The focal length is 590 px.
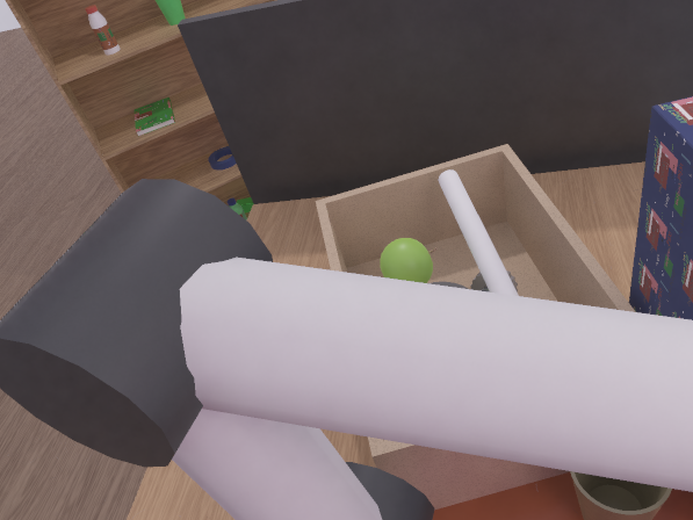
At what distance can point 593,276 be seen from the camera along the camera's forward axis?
1.883 ft

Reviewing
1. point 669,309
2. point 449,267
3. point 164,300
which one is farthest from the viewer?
point 449,267

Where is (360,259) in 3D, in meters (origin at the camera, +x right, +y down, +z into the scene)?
(0.020, -0.001, 0.837)

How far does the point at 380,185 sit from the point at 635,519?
0.467m

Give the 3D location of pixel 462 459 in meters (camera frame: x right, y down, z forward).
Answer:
(0.101, 0.173, 0.514)

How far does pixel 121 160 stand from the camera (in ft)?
6.766

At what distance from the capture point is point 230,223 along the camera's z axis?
0.893 ft

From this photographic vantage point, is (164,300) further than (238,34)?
No

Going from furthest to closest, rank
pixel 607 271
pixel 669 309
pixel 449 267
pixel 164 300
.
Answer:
1. pixel 449 267
2. pixel 607 271
3. pixel 669 309
4. pixel 164 300

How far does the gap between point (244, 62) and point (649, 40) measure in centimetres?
55.2

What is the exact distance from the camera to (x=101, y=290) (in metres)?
0.232

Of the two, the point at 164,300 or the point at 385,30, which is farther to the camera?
the point at 385,30

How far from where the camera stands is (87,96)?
1908mm

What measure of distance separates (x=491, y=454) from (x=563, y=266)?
1.494 ft

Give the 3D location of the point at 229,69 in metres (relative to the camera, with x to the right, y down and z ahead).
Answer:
(-0.174, -0.283, 0.883)

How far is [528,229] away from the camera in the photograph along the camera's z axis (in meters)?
0.744

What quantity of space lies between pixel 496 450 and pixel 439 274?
560 millimetres

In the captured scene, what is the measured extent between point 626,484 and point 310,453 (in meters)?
0.353

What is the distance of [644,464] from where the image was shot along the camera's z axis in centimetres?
22.4

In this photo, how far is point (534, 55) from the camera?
0.806 m

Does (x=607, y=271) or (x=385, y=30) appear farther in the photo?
(x=385, y=30)

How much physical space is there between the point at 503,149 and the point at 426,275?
23.2 cm

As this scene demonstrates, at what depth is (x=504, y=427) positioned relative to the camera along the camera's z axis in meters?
0.227
